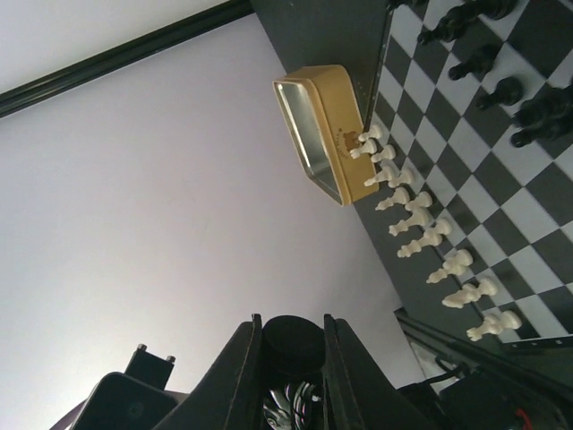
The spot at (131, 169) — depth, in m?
0.733 meters.
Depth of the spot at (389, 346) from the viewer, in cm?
70.6 centimeters.
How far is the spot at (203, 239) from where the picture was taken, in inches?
28.3 inches.
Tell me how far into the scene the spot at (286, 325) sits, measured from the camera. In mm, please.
87 millimeters.
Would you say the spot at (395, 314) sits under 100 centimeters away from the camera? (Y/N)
Y.
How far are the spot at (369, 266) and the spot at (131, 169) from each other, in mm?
535 millimeters.
